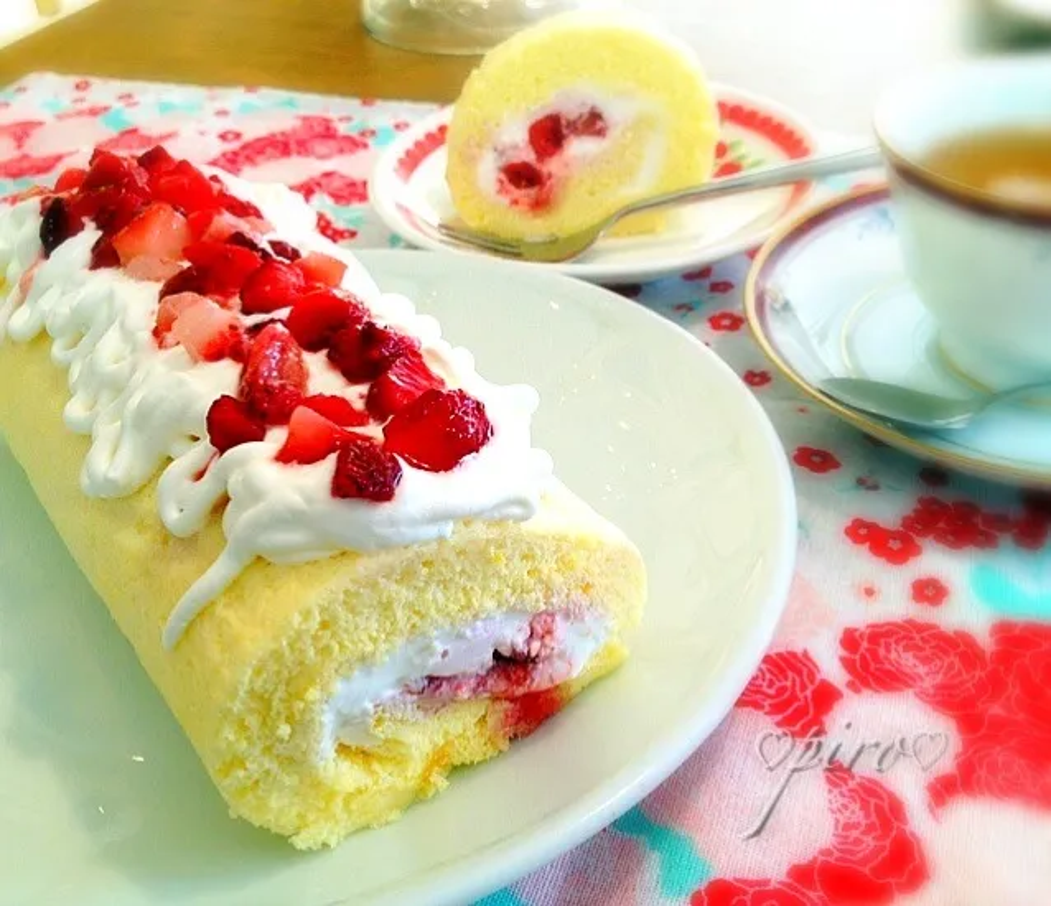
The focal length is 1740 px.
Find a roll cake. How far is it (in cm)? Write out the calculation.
Location: (579, 127)
Endpoints: (447, 177), (704, 81)
Span in the image = sqrt((704 - 447)^2 + (177 - 81)^2) = 274 px
Real span: about 8.3 cm
Distance from the camera = focal length * real span / span in the image = 1740 * 8.3 / 274 = 52.7 cm
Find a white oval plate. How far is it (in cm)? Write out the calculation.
Location: (616, 257)
Endpoints: (373, 205), (811, 188)
Span in the image = sqrt((811 - 373)^2 + (205 - 188)^2) = 438 px
Real span: about 13.6 cm
Distance from the camera = focal length * real span / span in the image = 1740 * 13.6 / 438 = 54.0 cm
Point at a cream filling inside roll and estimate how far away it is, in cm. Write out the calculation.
Location: (463, 667)
Endpoints: (322, 717), (608, 621)
Span in the image = sqrt((608 - 322)^2 + (717 - 621)^2) = 302 px
Real span: about 6.2 cm
Distance from the camera = focal length * real span / span in the image = 1740 * 6.2 / 302 = 35.7 cm
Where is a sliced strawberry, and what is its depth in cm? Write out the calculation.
Location: (439, 430)
Endpoints: (386, 442), (488, 417)
Span in the image = sqrt((488 - 386)^2 + (442 - 417)^2) = 105 px
Real span: about 2.1 cm
Distance from the camera = focal length * real span / span in the image = 1740 * 2.1 / 105 = 34.8 cm
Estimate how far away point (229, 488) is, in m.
0.35
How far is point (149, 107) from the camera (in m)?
0.64
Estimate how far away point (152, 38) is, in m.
0.71
